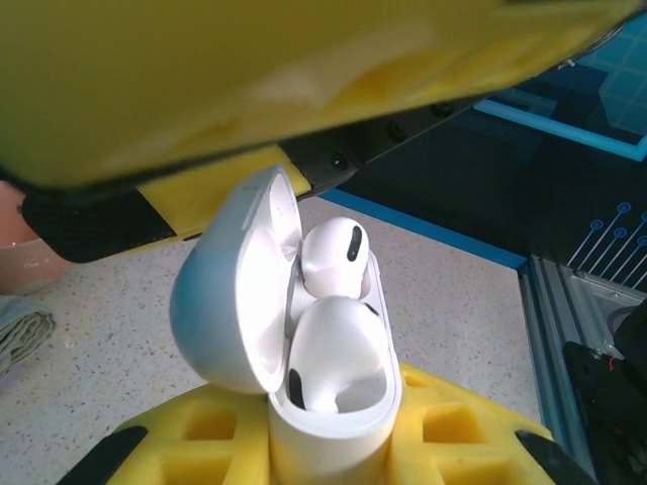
Query: Depth of the open white case at 334,440 from the viewer?
Result: 53 mm
Query: Verify: pixel 102,463 has smaller depth from the camera than the table at 455,274.
Result: Yes
Query: I'd like the distance from the camera to pixel 216,427.
Result: 66 mm
Query: What distance is the raised lid at 217,304 from the camera at?
Result: 48 mm
